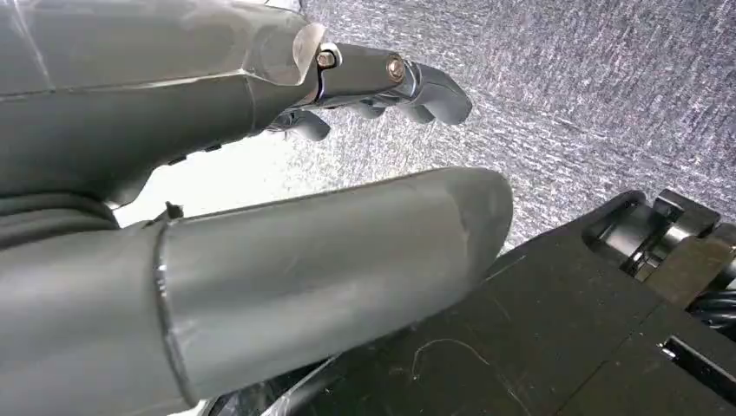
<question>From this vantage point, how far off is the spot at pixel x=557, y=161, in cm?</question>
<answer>The spot at pixel x=557, y=161 sits about 64.9 cm away.</answer>
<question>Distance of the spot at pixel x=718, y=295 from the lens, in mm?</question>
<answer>144 mm or so.</answer>
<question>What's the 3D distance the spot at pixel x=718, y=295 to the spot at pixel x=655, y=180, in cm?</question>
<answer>roughly 49.3 cm</answer>
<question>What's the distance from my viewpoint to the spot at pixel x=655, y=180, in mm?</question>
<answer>Depth: 540 mm.</answer>
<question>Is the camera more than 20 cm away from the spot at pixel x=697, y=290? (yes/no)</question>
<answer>No</answer>
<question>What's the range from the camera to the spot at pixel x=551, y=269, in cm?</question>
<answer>It's about 13.6 cm away.</answer>
